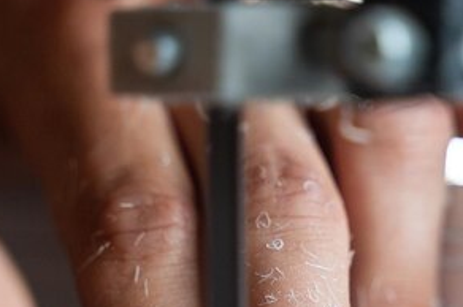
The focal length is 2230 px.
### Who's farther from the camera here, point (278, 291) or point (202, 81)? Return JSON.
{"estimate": "point (278, 291)"}

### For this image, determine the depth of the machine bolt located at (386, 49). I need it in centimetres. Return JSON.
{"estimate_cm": 27.3}

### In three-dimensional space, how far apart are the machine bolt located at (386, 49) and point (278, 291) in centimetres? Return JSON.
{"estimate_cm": 13.4}

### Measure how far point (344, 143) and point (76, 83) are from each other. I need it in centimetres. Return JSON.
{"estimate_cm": 5.9}

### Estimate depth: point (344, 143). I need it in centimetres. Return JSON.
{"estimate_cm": 48.4}

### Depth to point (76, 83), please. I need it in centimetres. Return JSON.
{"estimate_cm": 47.4}

